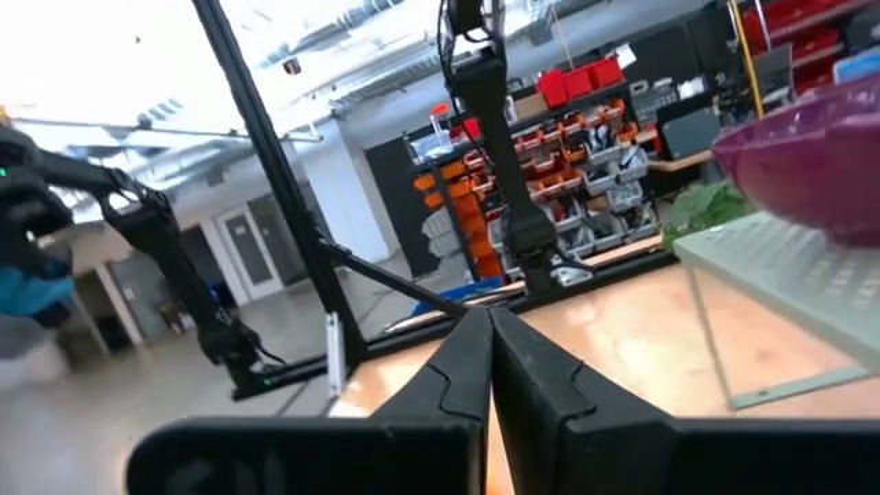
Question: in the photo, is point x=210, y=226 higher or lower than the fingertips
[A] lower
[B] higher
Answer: B

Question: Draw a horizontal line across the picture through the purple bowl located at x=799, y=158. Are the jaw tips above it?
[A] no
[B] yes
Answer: A

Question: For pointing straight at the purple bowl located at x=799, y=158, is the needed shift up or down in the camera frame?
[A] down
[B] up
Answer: B

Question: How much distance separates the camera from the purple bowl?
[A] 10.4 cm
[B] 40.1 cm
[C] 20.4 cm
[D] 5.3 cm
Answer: C

